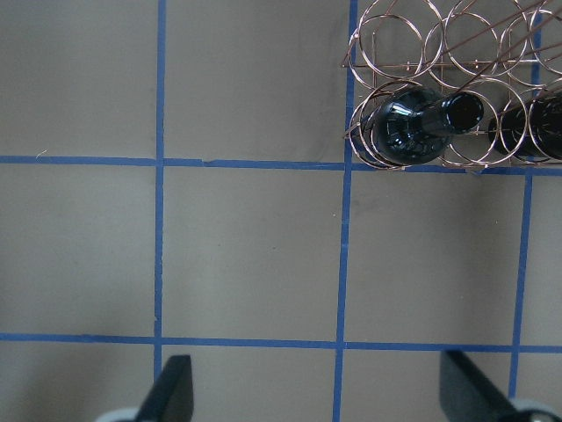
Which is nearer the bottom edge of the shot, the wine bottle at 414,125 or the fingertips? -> The fingertips
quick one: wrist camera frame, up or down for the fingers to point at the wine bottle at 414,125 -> Up
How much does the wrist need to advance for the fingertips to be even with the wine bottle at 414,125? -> 0.190 meters
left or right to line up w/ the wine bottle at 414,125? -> Right
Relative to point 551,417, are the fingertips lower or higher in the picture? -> Higher
